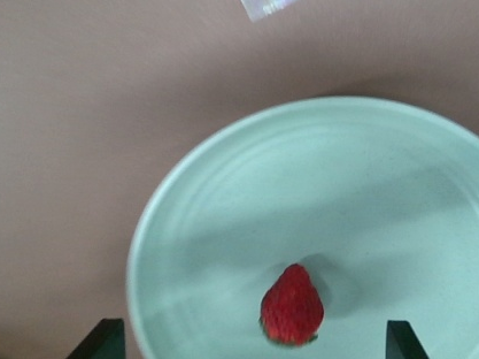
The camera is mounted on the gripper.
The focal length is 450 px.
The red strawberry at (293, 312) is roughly 3.0 cm across.
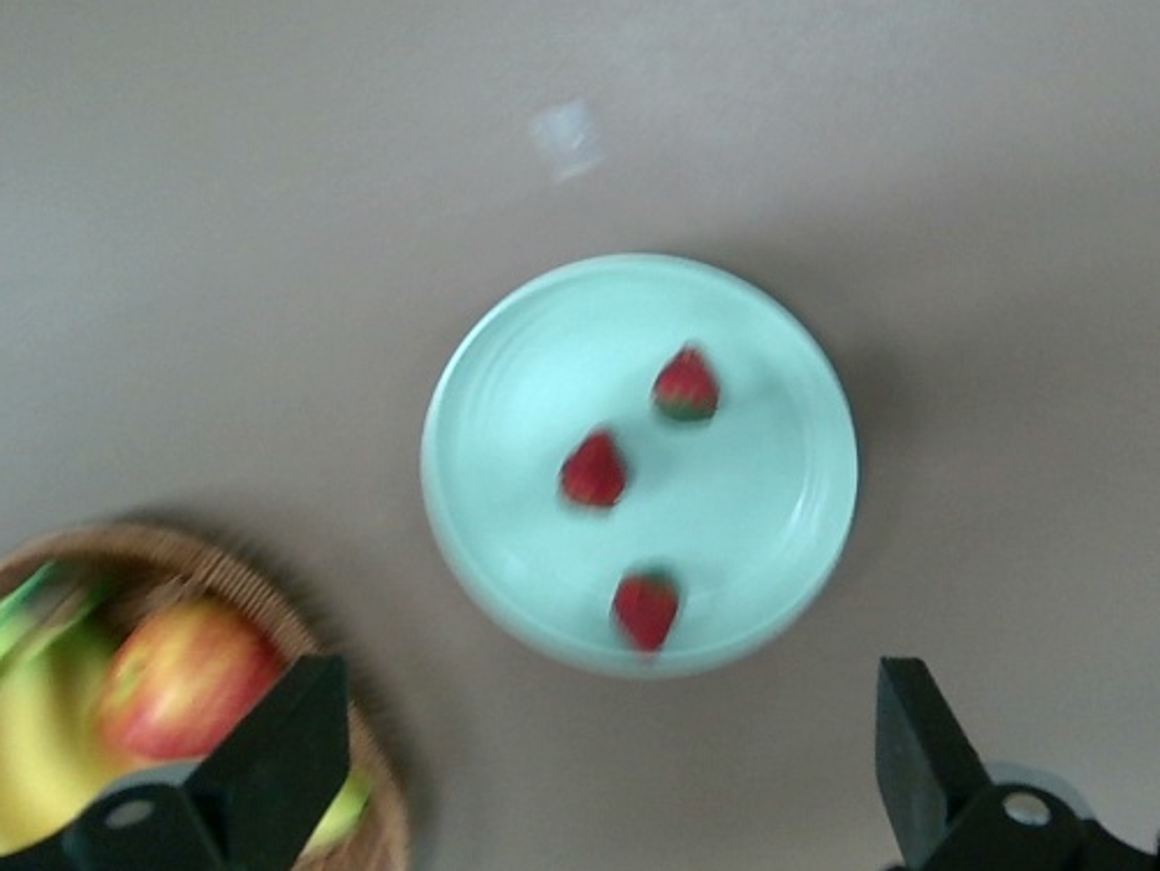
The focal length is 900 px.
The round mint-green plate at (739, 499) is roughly 19.7 cm across.
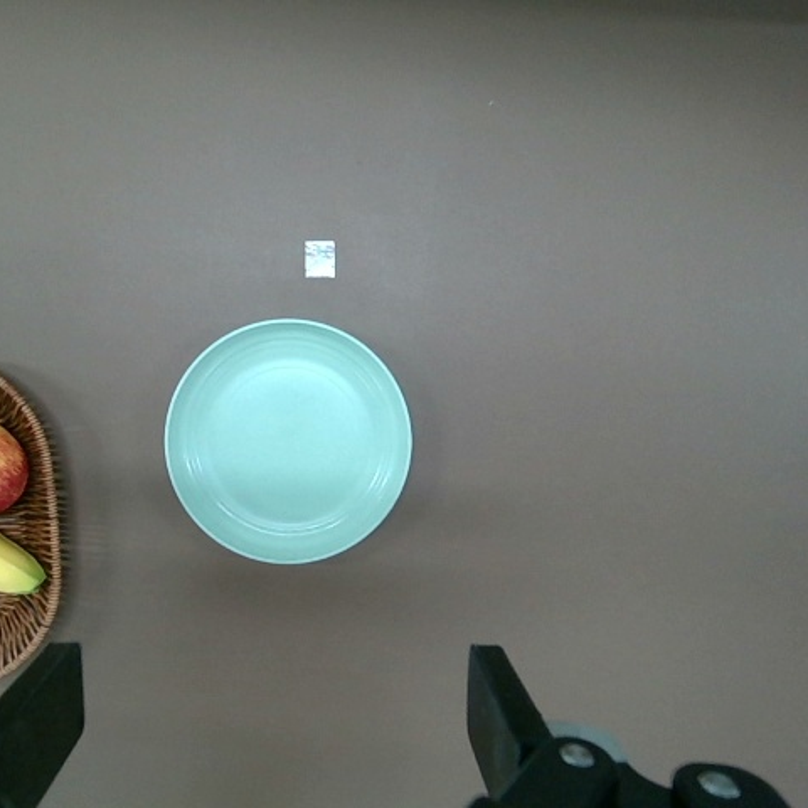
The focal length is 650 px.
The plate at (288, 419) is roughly 19.8 cm across.
